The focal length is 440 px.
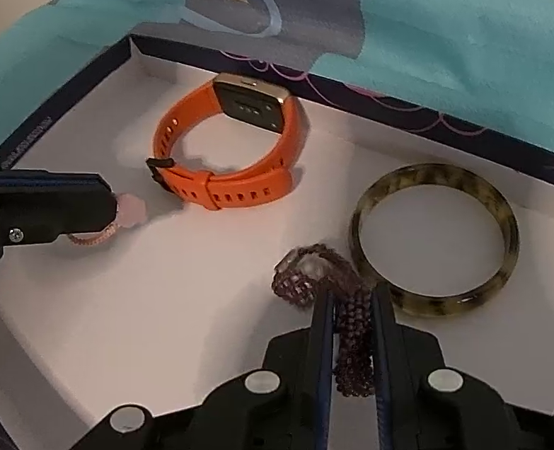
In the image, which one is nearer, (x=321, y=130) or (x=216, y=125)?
(x=321, y=130)

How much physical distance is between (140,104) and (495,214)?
0.192 meters

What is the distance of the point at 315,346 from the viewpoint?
9.3 centimetres

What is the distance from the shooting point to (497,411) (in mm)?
66

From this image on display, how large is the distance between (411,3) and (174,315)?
19.1 centimetres

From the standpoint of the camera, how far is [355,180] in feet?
0.563

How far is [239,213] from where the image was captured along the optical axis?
0.175 meters

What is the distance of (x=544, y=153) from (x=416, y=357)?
0.298ft

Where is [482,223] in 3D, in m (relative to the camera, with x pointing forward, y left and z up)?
(0.149, -0.076, 0.000)

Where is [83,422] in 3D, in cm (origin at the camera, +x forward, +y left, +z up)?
(13.9, 7.4, -7.3)

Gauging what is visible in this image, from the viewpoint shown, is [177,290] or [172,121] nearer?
[177,290]

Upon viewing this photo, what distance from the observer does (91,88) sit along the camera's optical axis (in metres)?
0.228

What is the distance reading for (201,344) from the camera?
148mm

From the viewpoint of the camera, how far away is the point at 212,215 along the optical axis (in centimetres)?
17.8

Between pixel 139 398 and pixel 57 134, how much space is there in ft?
0.499

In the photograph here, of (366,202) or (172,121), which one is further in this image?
(172,121)

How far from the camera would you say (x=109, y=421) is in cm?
7.1
